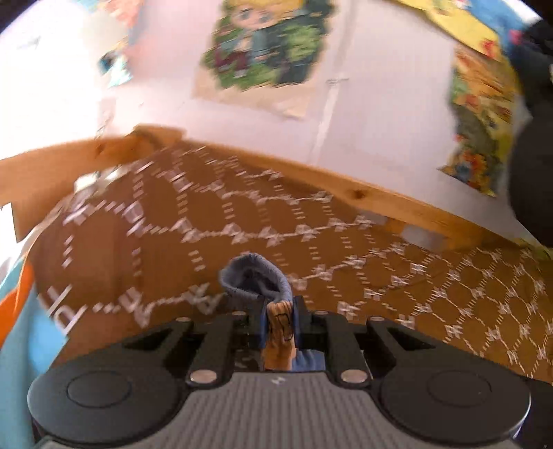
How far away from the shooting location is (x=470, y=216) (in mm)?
575

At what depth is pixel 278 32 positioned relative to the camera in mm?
445

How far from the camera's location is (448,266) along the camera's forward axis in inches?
18.89

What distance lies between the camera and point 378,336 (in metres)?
0.08

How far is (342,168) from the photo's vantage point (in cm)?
55.4

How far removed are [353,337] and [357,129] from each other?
539mm

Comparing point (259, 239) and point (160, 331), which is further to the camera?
point (259, 239)

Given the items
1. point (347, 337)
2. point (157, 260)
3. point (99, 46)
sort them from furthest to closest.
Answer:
point (99, 46), point (157, 260), point (347, 337)

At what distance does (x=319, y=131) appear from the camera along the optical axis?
528mm

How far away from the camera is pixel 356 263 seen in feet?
1.41

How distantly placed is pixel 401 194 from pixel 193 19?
631 mm

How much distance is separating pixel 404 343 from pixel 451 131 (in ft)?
2.14

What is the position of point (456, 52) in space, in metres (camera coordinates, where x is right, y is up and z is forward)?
(0.457, 0.468, 0.423)

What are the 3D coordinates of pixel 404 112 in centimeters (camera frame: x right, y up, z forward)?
(28.8, 28.1, 50.3)

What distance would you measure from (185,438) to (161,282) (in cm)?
17.9

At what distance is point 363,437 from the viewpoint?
0.123 feet

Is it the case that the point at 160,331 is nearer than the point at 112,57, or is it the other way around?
the point at 160,331

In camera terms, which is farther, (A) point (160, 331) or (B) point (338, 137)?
(B) point (338, 137)

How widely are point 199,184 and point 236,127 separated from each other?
0.28m

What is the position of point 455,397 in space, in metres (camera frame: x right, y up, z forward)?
(0.041, -0.039, 0.041)

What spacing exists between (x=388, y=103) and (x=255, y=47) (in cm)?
32.2

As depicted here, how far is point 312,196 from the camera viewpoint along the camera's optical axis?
0.47 m

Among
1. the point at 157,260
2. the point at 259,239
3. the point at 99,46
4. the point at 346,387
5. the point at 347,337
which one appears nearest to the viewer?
the point at 346,387
